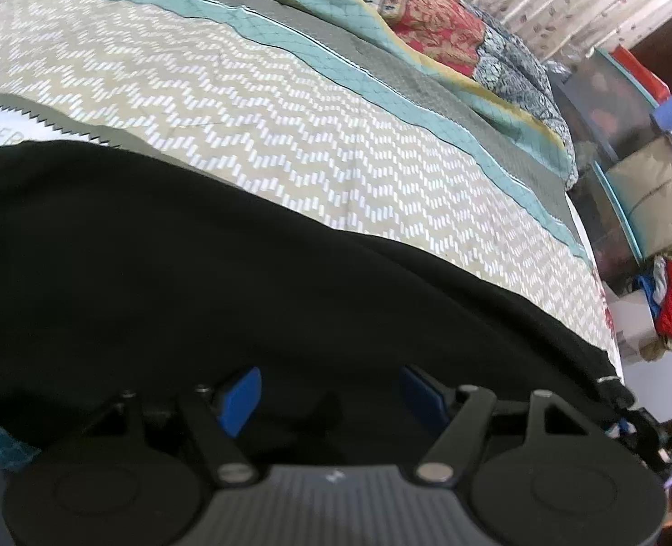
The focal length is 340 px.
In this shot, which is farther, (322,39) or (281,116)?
(322,39)

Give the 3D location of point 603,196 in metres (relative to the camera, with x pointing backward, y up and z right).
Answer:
(-0.798, 0.254, 0.827)

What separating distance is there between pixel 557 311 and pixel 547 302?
3.4cm

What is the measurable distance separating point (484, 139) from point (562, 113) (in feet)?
2.617

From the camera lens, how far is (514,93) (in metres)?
0.681

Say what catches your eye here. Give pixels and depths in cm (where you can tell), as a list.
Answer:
- zigzag bedspread (281, 131): 30.5 cm
- black pants (190, 290)

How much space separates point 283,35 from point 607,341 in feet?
2.688

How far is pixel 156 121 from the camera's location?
226mm

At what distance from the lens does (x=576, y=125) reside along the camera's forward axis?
935 mm

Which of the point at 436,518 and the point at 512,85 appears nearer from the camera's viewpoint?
the point at 436,518

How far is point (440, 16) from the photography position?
0.530 meters

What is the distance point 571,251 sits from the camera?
2.024 feet

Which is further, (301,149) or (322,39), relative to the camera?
(322,39)

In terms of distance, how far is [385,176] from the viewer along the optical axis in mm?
363

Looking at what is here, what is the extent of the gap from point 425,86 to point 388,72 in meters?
0.075

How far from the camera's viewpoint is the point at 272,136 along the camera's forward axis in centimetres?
29.4

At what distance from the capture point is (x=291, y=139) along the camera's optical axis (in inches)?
12.11

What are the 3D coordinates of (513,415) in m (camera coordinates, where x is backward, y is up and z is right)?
(-0.079, -0.039, 0.049)
